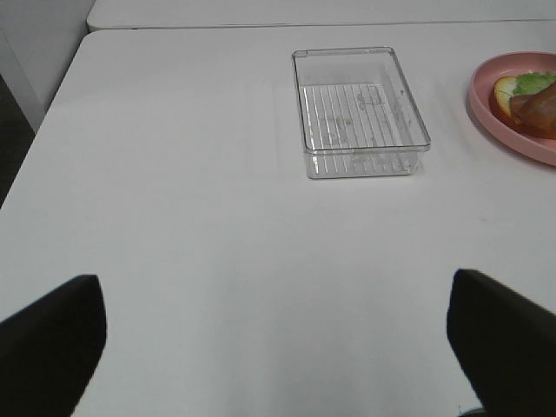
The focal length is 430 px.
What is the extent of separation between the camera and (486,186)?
476 mm

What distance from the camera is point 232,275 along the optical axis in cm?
40.0

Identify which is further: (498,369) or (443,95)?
(443,95)

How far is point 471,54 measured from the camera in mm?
643

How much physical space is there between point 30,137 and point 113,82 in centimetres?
13.4

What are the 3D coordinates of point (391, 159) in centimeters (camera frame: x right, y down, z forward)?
(12.5, -3.3, 46.5)

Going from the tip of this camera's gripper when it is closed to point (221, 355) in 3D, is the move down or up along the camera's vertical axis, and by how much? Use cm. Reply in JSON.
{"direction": "down", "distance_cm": 10.4}

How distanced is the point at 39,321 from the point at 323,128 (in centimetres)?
47.4

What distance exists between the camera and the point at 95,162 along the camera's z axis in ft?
1.640

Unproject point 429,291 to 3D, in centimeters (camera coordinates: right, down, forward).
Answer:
(13.9, 9.2, 39.1)

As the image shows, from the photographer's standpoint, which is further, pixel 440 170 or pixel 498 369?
pixel 440 170

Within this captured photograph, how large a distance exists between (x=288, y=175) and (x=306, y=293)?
0.487 ft

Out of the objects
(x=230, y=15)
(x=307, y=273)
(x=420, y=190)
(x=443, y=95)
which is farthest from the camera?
(x=230, y=15)

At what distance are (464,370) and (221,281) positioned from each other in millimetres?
302

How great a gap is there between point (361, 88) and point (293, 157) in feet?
0.546

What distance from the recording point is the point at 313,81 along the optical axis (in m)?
0.595

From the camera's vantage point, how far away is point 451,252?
0.419 metres

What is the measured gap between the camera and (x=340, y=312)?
0.376 m

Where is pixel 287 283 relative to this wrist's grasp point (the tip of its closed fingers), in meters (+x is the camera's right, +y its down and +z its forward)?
(0.010, 0.055, 0.274)

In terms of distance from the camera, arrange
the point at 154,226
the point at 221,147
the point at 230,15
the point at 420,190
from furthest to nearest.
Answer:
the point at 230,15 > the point at 221,147 > the point at 420,190 > the point at 154,226

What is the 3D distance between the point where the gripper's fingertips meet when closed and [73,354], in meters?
0.052

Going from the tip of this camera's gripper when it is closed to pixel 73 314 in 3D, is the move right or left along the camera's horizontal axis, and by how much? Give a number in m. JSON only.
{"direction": "left", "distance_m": 0.048}

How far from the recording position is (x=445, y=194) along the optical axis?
1.538 feet

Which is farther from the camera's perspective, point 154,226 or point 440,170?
point 440,170

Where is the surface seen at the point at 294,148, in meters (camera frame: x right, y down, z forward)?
(0.022, -0.049, 0.516)

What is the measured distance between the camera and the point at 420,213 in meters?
0.451

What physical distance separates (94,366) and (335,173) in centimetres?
39.2
